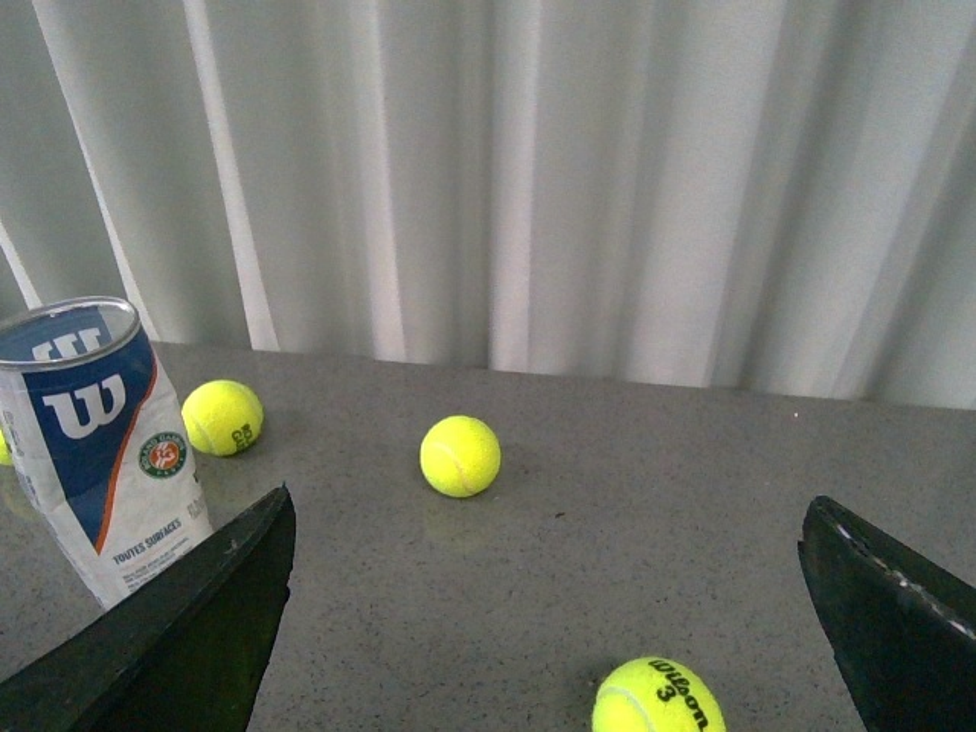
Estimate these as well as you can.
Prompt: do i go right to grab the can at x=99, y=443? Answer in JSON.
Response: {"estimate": false}

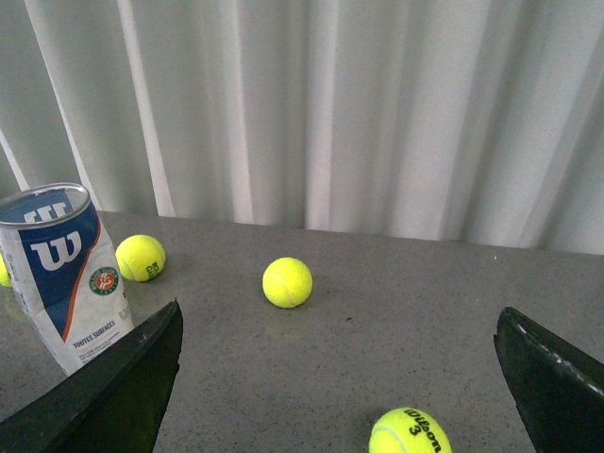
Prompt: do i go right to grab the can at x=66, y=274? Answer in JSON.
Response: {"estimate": false}

